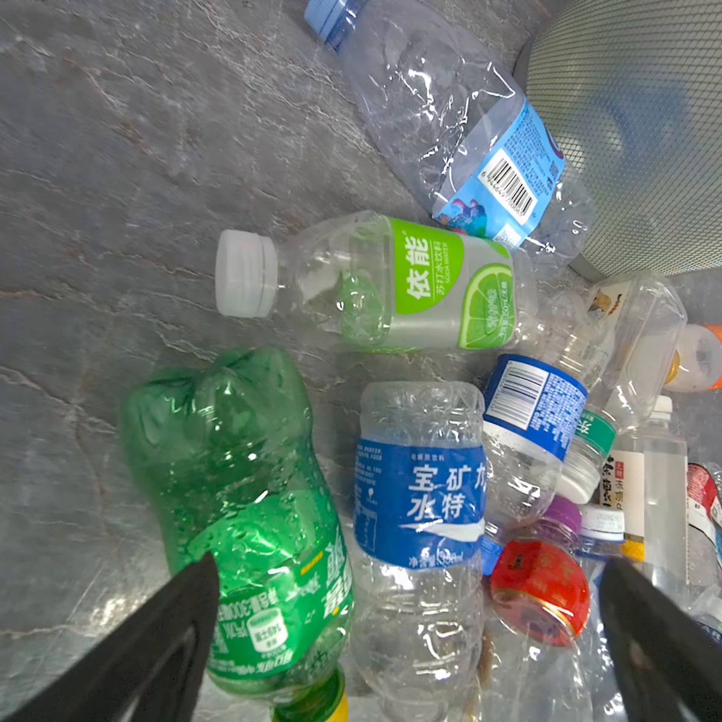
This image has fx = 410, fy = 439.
Which direction, as seen by the camera, would carry the blue-banded bottle seen at 422,500 toward the green bottle seen at 243,488 rather than away from it: right or left?
Answer:
left
Would the green bottle seen at 243,488 get closer to the centre if the camera's view shifted left?
Answer:
yes
